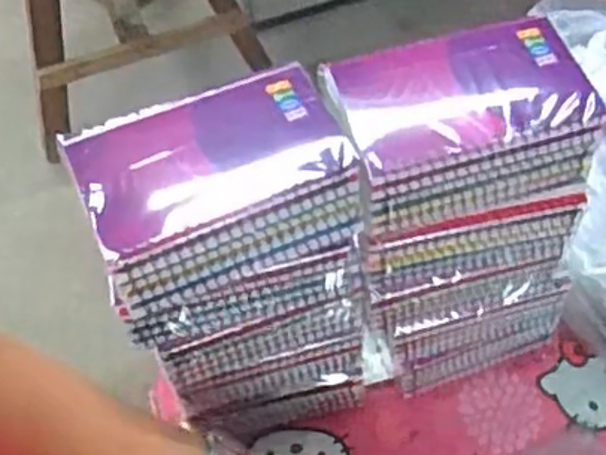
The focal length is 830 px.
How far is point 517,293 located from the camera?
55.7 cm

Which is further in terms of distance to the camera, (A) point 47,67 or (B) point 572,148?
(A) point 47,67

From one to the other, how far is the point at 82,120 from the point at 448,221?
4.226 ft

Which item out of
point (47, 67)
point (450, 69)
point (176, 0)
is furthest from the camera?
point (176, 0)

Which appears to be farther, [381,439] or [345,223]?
[381,439]

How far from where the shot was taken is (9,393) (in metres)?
0.415

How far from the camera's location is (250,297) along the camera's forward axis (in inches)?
18.89

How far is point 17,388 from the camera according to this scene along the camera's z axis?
416mm

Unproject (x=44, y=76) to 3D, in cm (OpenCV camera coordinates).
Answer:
(-46.8, -27.4, 156.9)

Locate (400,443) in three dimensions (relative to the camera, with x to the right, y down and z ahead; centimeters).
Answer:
(7.4, 16.5, 62.5)

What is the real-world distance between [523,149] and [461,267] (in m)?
0.104

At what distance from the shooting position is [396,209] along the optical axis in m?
0.447

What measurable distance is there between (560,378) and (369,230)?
273 mm

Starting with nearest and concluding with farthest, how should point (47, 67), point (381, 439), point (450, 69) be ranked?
1. point (450, 69)
2. point (381, 439)
3. point (47, 67)

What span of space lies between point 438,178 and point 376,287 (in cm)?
10.5

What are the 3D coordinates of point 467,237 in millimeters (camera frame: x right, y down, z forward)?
(97, 6, 483)

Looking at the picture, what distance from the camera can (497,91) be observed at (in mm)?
475

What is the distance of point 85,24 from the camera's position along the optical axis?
199.8 cm

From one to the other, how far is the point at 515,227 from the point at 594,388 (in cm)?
22.2

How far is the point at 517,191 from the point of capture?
458mm

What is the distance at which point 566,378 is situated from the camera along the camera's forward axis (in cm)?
63.9

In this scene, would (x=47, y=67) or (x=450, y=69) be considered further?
(x=47, y=67)

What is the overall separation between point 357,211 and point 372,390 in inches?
9.98
